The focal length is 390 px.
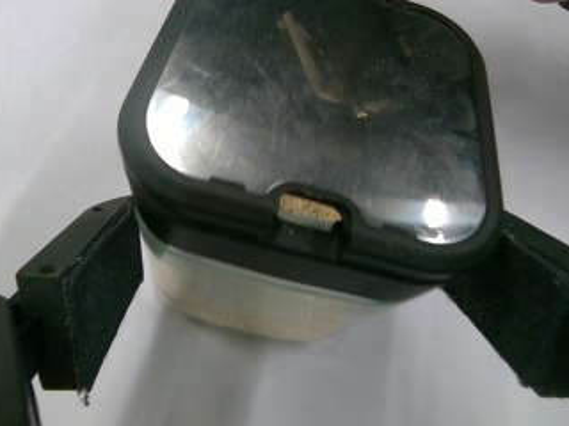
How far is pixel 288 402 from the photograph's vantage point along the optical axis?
0.134 metres

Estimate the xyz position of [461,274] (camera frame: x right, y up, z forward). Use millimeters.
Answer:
(33, -12, 76)

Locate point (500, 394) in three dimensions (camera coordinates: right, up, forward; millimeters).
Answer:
(82, -69, 154)

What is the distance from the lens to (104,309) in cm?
7.7

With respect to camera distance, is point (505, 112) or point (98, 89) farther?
point (505, 112)

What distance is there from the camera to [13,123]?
0.156m

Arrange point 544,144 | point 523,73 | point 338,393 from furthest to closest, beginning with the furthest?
point 523,73 > point 544,144 > point 338,393

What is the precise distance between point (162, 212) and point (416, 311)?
124 mm

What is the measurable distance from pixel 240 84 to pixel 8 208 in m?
0.115

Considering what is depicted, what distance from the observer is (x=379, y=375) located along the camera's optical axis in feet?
0.479

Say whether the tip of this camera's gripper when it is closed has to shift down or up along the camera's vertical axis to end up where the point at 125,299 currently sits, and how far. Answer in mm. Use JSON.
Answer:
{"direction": "down", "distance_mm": 18}

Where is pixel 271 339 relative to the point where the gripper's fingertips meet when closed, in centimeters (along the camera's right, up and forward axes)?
(-0.5, -4.5, 3.0)

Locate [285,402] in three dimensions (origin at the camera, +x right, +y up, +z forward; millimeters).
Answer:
(0, -66, 134)

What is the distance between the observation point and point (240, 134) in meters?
0.080

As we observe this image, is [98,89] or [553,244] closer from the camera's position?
[553,244]

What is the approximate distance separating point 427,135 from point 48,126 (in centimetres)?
15.3

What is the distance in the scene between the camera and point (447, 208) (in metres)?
0.081

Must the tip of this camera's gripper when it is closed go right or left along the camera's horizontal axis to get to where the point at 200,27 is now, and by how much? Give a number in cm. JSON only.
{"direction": "left", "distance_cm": 2.0}

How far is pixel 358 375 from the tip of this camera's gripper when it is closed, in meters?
0.071

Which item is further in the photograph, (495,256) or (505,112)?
(505,112)

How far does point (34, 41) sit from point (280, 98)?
16.3 cm

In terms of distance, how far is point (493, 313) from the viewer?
0.283 ft

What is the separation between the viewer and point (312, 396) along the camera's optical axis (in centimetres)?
13.7

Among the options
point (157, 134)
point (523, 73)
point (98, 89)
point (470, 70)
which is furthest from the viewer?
point (523, 73)

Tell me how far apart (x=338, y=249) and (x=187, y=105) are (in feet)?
0.141

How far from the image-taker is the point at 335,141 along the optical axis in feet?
0.275

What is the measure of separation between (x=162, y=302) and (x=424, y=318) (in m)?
0.103
